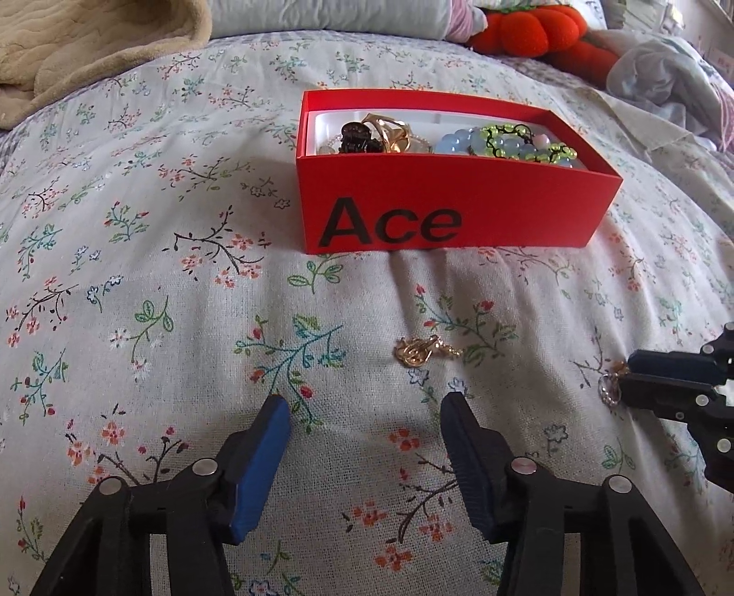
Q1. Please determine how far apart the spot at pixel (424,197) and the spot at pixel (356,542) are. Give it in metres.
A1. Around 0.145 m.

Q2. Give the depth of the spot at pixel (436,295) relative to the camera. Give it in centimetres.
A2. The depth is 16.5 cm.

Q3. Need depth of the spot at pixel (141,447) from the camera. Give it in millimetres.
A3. Close to 102 mm.

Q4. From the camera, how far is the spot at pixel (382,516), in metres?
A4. 0.098 m, roughly.

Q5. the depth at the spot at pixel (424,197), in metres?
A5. Looks like 0.152 m.

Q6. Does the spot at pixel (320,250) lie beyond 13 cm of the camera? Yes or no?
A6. Yes

